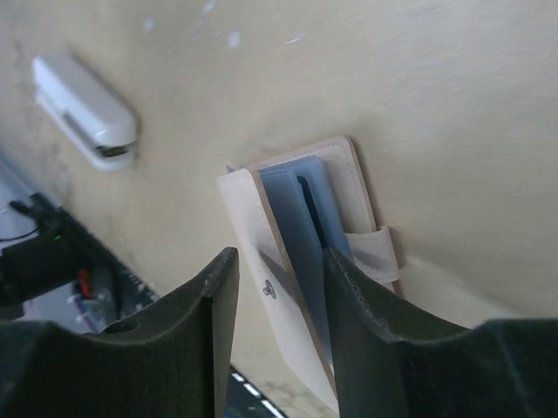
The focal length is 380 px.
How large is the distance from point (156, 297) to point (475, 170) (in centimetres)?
29.5

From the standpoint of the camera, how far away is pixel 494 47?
0.110 metres

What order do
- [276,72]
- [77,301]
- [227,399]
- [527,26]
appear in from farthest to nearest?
[77,301], [227,399], [276,72], [527,26]

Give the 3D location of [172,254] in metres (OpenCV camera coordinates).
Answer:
(-0.083, 0.036, 0.295)

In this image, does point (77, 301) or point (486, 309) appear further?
point (77, 301)

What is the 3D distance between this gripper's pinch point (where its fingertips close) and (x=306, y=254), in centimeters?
1.0

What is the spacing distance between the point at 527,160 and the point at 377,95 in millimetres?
54

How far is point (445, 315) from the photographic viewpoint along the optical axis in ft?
0.496

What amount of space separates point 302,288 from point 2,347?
125mm

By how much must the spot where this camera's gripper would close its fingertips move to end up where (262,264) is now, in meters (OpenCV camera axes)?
(-0.007, 0.004, 0.000)

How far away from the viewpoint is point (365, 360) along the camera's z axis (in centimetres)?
7.0

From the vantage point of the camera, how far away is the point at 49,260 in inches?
15.75

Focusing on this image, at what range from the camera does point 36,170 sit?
465mm

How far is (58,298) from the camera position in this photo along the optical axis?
22.10 inches

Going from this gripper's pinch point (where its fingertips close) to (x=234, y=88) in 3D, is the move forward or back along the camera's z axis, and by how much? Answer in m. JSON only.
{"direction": "forward", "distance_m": 0.039}

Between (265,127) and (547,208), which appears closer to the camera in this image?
(547,208)

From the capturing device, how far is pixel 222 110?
199mm

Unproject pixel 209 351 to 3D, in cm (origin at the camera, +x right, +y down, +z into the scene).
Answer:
(-1.6, 3.2, 8.5)

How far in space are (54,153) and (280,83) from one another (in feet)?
1.083

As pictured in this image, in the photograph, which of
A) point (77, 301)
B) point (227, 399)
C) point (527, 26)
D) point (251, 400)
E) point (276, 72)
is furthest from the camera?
point (77, 301)

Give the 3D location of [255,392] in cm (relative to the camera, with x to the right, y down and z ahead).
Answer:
(-1.7, 13.7, 27.9)

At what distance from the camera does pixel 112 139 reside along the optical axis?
0.249 metres

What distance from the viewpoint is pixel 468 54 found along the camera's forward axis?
0.115 m

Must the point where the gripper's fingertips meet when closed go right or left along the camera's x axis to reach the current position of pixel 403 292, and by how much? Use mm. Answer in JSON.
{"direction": "right", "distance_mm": 53}

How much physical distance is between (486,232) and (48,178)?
465mm
